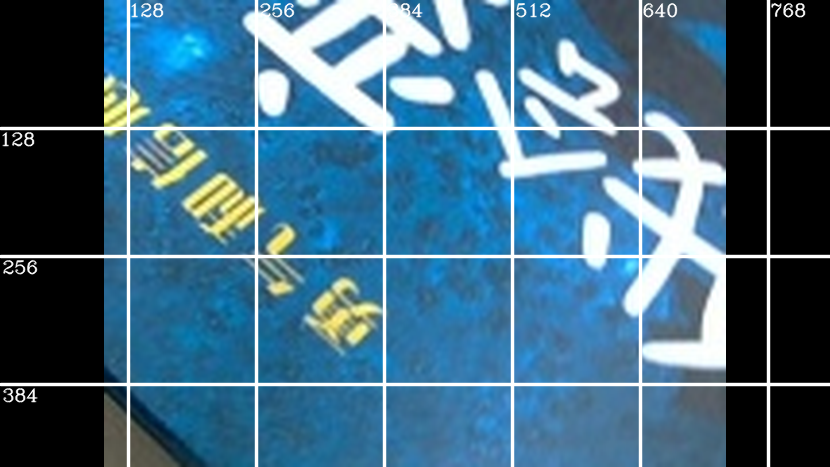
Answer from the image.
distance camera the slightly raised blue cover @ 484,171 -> 4.3 inches
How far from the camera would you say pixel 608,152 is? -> 4.6 inches
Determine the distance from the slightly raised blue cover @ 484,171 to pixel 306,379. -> 1.5 inches
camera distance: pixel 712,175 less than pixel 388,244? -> no
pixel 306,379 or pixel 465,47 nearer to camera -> pixel 306,379
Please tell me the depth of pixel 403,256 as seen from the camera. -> 3.9 inches
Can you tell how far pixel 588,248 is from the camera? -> 4.1 inches
